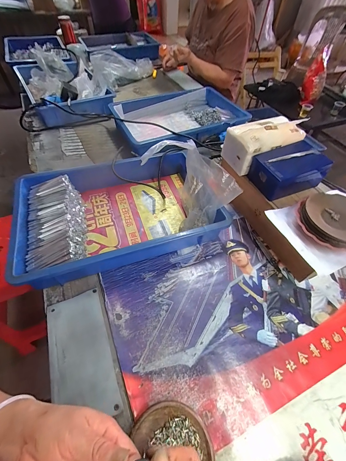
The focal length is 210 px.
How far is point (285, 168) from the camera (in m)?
0.438
